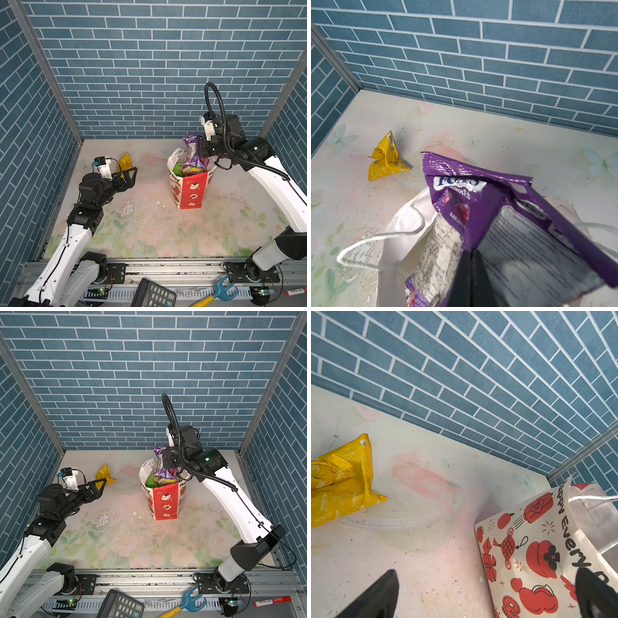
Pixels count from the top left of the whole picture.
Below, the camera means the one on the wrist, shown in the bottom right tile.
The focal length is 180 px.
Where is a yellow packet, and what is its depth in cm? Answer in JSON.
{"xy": [333, 485], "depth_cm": 27.6}
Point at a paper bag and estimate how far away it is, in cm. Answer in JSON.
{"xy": [539, 547], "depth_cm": 27.0}
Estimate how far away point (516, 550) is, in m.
0.298
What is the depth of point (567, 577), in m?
0.229
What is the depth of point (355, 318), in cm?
34.9
